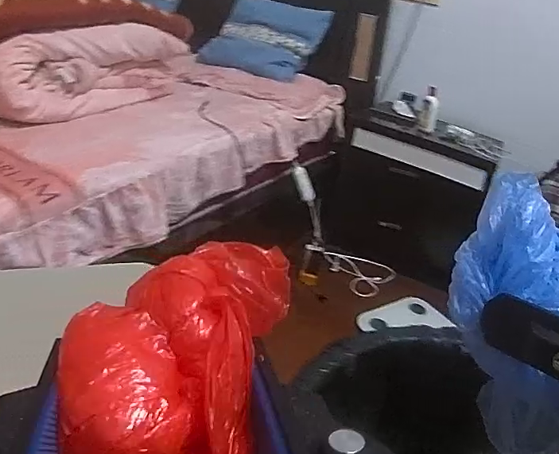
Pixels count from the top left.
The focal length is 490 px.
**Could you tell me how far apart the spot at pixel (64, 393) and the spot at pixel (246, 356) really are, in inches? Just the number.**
1.6

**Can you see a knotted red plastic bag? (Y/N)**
Y

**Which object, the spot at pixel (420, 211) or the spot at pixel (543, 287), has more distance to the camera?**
spot at pixel (420, 211)

